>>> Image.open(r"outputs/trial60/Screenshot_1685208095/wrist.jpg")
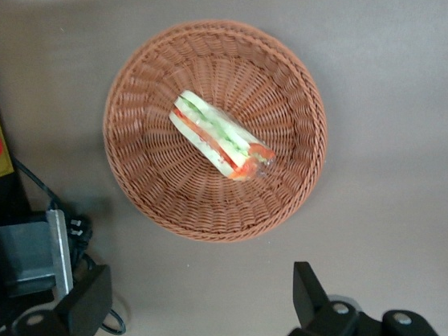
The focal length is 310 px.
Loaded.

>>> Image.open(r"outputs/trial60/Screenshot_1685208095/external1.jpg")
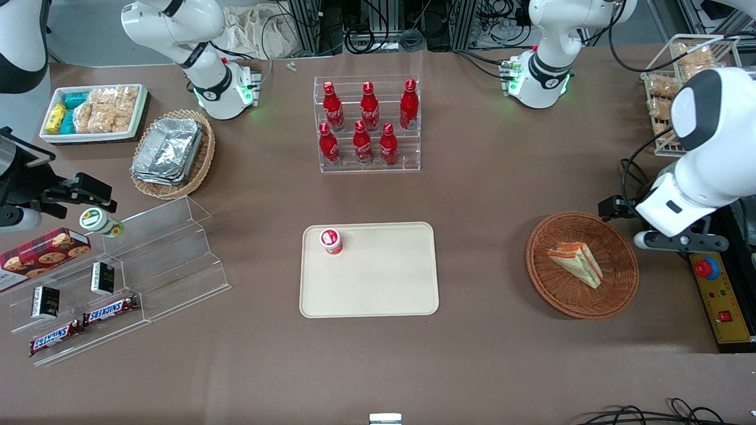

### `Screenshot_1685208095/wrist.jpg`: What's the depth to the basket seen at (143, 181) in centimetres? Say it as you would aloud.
Forty-five centimetres

